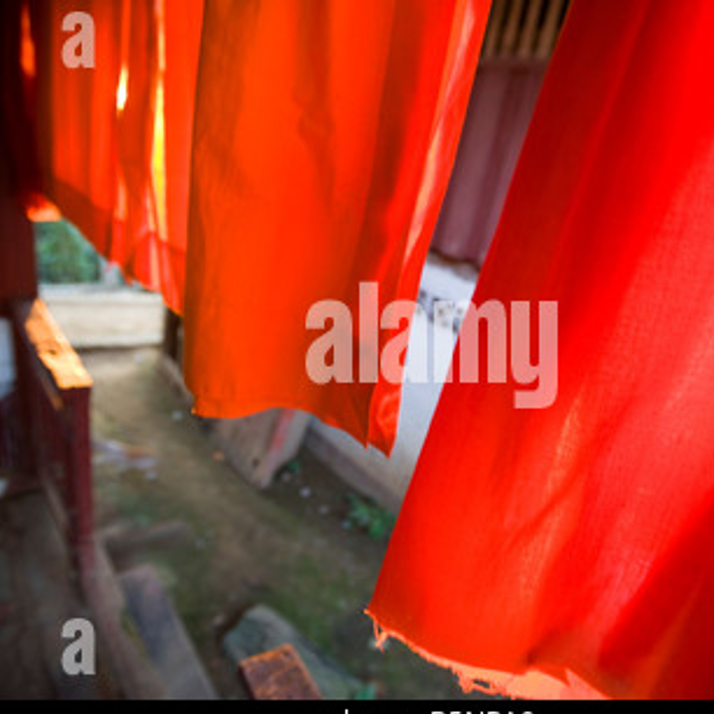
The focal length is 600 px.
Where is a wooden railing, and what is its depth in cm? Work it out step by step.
Position in the image: (73, 481)
Edge pixels: (22, 304), (134, 696)
Size in pixels = sqrt((134 - 22)**2 + (696 - 304)**2) = 408 px
Physical size ~ 110.0 cm
Depth = focal length * physical size / size in pixels = 600 * 110.0 / 408 = 161.8 cm
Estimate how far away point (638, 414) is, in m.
0.609
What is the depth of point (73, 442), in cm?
150.5
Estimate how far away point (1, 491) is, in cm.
196.3
